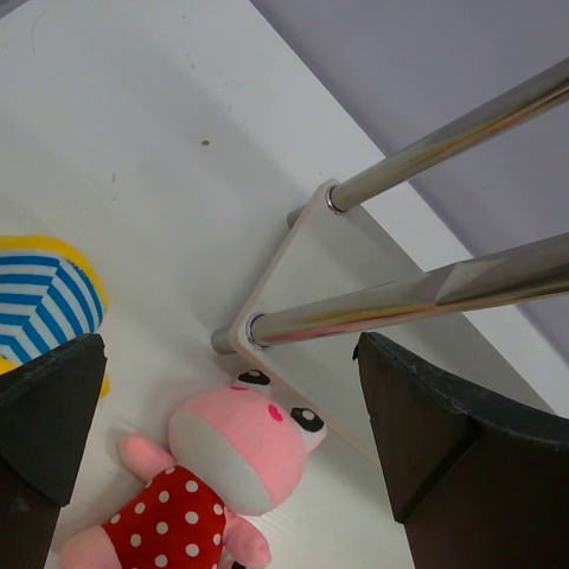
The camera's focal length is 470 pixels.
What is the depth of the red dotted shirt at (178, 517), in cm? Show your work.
Actual span: about 7.8 cm
Endpoints: (113, 517), (224, 517)
Apparent span = 224 - 113 = 111 px
Distance from the camera = focal length * actual span / apparent span = 470 * 7.8 / 111 = 33.0 cm
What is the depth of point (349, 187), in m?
0.420
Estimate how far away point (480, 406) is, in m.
0.085
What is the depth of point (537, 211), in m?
0.564
